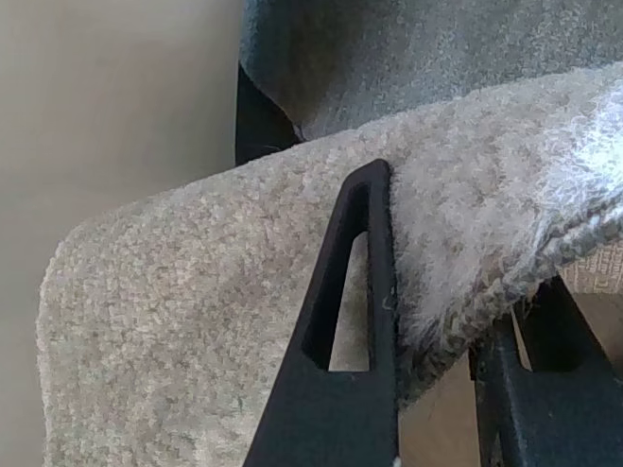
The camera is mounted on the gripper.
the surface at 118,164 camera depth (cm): 30.3
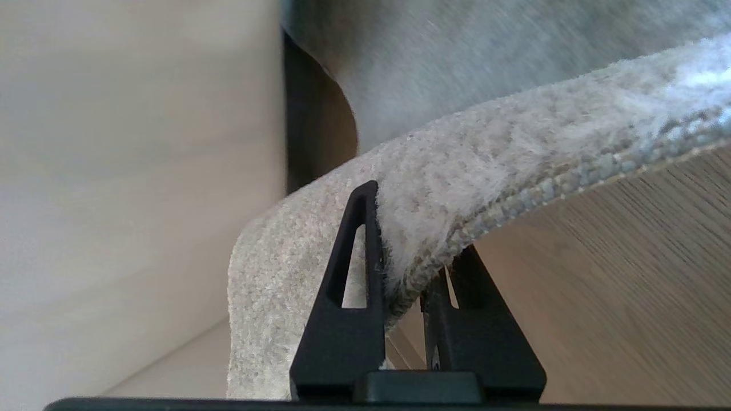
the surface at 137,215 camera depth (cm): 33.3
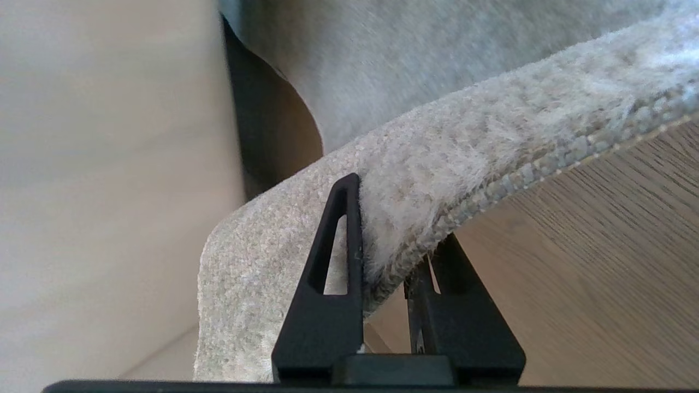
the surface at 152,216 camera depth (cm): 37.1
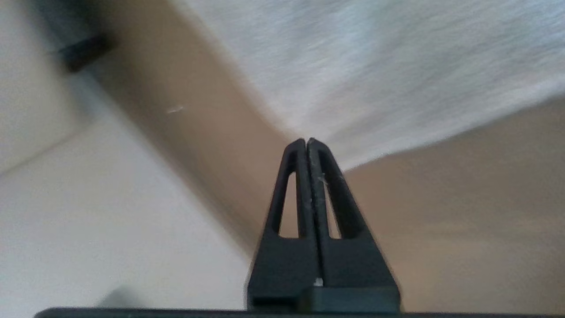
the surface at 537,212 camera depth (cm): 21.5
